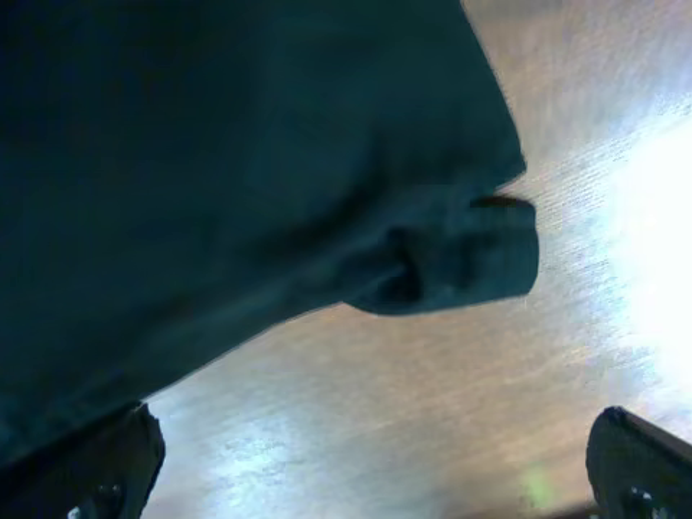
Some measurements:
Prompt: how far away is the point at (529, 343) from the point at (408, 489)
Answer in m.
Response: approx 0.141 m

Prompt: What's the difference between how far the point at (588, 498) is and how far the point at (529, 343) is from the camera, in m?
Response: The point at (588, 498) is 0.040 m farther back.

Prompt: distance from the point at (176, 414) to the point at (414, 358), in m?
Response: About 0.169 m, straight-line.

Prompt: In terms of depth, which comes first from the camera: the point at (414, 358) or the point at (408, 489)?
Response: The point at (414, 358), I think.

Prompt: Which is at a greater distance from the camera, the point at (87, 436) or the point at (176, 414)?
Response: The point at (176, 414) is farther.

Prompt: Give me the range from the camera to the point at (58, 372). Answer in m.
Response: 0.310 m.

